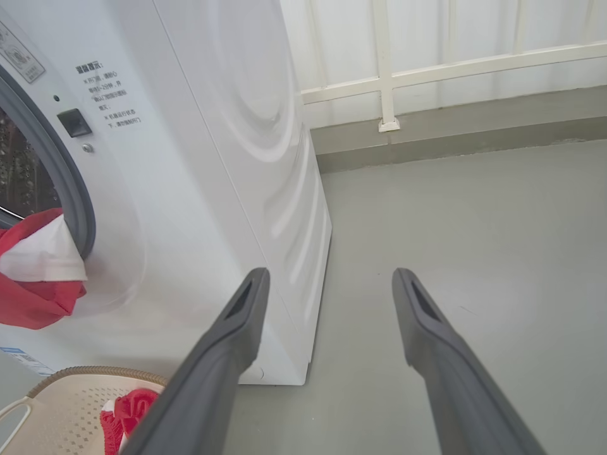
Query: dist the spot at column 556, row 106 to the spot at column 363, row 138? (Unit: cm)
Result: Approximately 65.1 cm
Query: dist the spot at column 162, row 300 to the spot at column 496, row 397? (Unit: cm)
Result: Approximately 40.5 cm
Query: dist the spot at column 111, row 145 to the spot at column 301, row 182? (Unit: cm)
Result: Approximately 36.5 cm
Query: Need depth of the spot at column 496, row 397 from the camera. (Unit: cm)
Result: Approximately 5.8 cm
